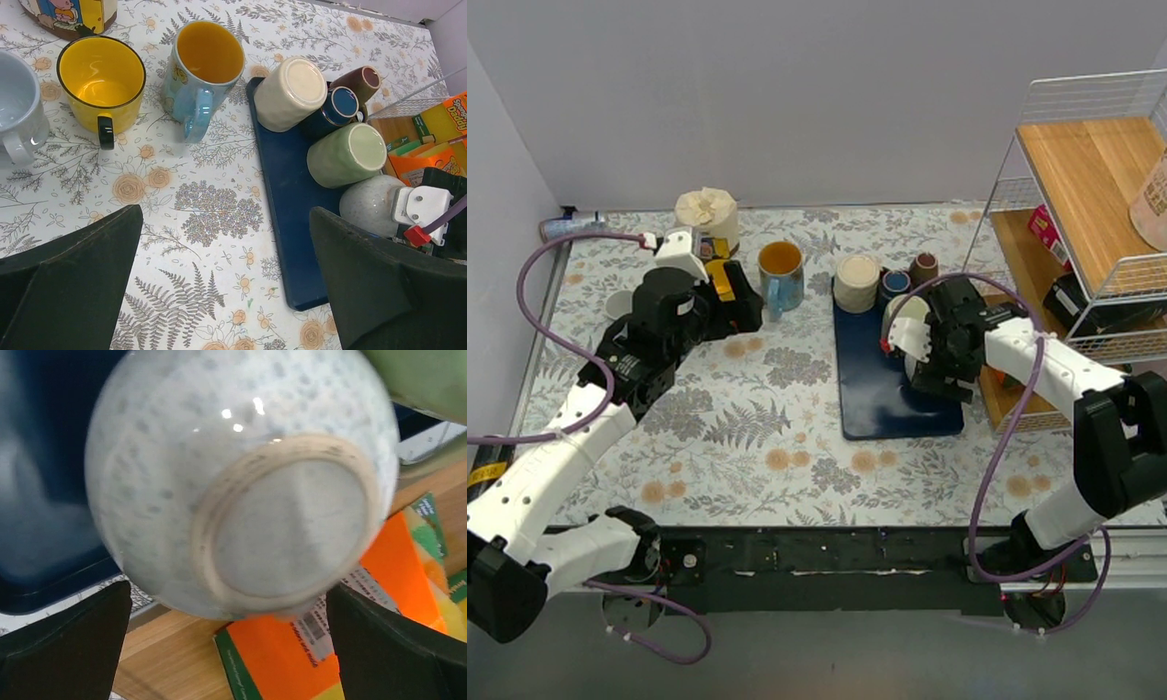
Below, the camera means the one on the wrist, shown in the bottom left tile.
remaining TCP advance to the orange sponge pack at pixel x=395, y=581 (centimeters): 2
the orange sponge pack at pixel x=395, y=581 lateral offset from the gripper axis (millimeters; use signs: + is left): -87
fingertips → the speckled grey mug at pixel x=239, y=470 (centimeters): 8
